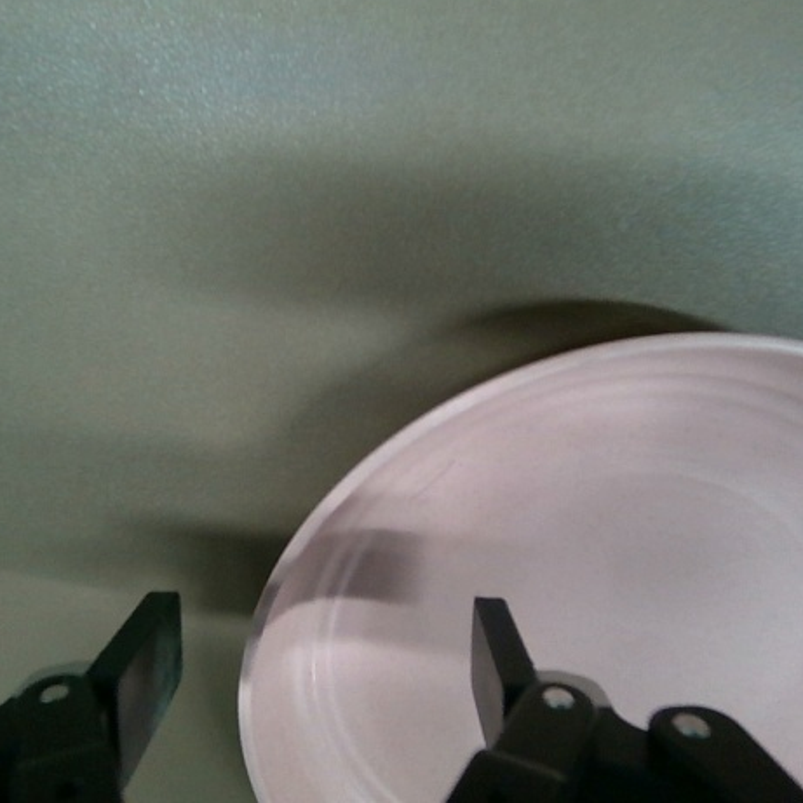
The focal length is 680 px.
Question: the move, not forward, that aims the claw at the plate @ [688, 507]? No need to be exact.
Answer: 9cm right / 3cm up

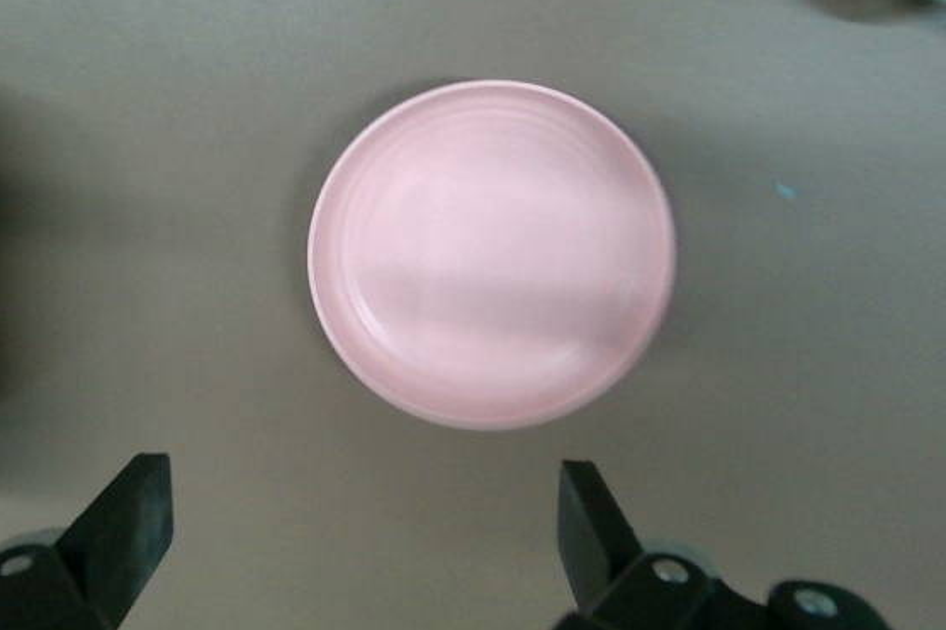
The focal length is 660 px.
Question: the move, not forward, that aims the claw at the pink plate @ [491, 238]? No need to be exact.
Answer: 6cm right / 5cm up

